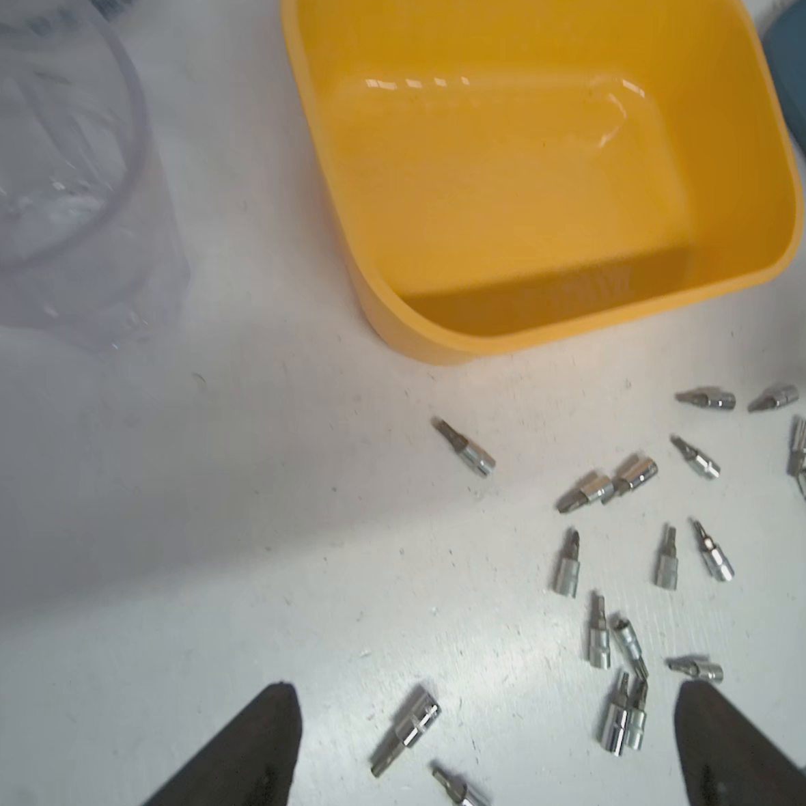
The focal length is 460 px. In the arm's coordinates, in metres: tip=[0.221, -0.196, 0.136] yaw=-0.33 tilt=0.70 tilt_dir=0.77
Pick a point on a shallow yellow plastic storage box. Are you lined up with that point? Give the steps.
Shallow yellow plastic storage box: pixel (556, 158)
Spot straight below the gripper: (350, 573)
Error right in the image ≈ 0.119 m
Error up in the image ≈ 0.227 m
Image right, in the arm's axes = (cos(yaw), sin(yaw)) = (cos(-0.33), sin(-0.33)) = (0.946, -0.324)
Image up, in the arm's axes = (-sin(yaw), cos(yaw)) = (0.324, 0.946)
Move = error right · image right + error up · image up = 0.119 · (0.946, -0.324) + 0.227 · (0.324, 0.946) = (0.186, 0.176) m
New position = tip + move = (0.221, -0.196) + (0.186, 0.176) = (0.407, -0.020) m
Distance to move = √(0.186² + 0.176²) = 0.256 m
Lined up (within 0.02 m)? 0.256 ≥ 0.02, so no
